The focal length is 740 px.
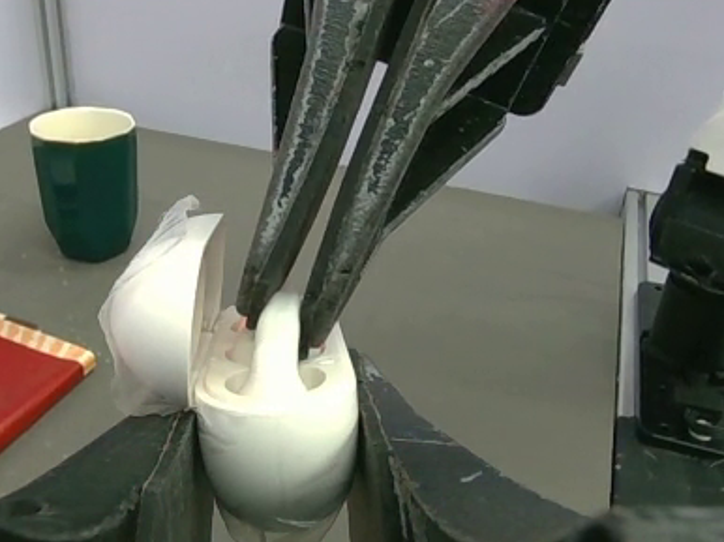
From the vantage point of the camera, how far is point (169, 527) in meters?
0.08

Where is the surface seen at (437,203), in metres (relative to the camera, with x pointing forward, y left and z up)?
(0.761, -0.075, 0.069)

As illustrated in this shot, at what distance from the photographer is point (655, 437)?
0.47m

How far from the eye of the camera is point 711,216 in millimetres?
463

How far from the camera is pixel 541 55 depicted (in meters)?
0.15

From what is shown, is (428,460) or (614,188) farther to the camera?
(614,188)

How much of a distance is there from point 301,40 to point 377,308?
435 mm

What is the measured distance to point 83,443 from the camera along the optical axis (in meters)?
0.42

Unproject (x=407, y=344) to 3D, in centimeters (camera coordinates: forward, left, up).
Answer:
(54.5, -3.2, -5.4)

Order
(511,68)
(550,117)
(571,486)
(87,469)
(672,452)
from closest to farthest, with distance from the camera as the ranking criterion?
(87,469)
(511,68)
(571,486)
(672,452)
(550,117)

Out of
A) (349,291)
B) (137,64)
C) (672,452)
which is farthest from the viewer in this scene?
(137,64)

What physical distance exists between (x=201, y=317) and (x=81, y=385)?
392mm

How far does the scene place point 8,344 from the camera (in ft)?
1.56

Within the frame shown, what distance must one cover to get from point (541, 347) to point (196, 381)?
1.565ft

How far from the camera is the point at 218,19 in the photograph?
85.4cm

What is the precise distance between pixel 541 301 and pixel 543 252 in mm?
87

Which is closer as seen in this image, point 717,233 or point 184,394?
point 184,394

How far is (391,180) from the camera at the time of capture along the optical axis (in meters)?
0.11

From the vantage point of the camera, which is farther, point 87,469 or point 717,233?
point 717,233

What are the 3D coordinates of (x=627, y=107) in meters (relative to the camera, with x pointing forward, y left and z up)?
(0.783, -0.268, 0.167)

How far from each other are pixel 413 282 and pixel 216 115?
422mm

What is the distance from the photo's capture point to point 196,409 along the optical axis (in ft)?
0.35

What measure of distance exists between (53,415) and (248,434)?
0.39m
